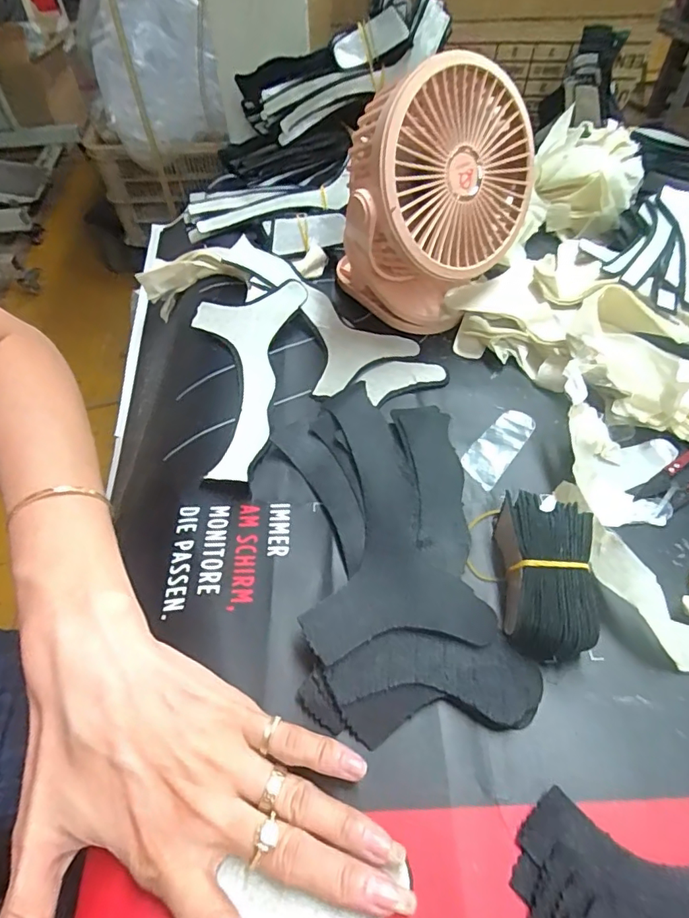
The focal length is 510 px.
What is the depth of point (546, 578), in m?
0.254
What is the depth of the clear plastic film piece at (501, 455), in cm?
34.3
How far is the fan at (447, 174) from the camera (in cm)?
36.9
